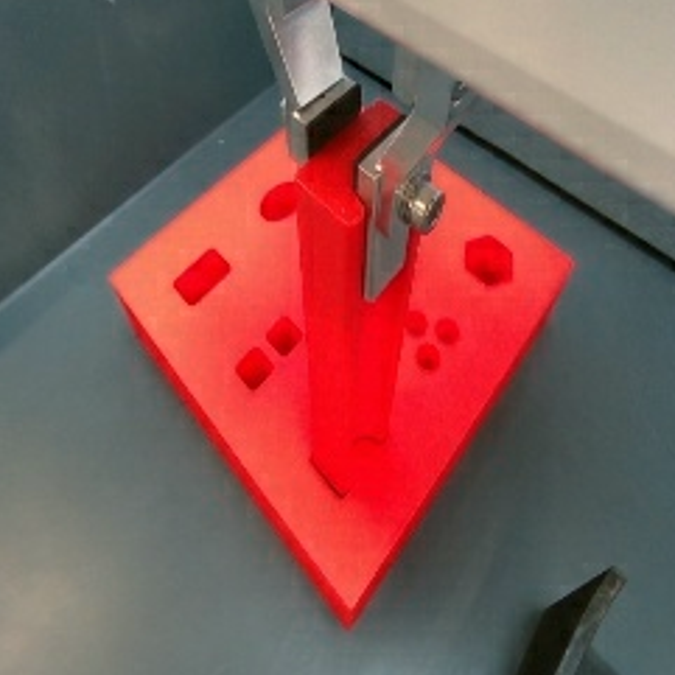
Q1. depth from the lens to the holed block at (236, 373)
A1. Roughly 259 mm.

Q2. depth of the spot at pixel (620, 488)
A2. Roughly 281 mm.

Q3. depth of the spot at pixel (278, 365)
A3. Roughly 261 mm.

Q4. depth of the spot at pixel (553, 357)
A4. Roughly 324 mm.

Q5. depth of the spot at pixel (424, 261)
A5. Roughly 298 mm.

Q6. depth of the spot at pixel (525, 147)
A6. Roughly 404 mm.

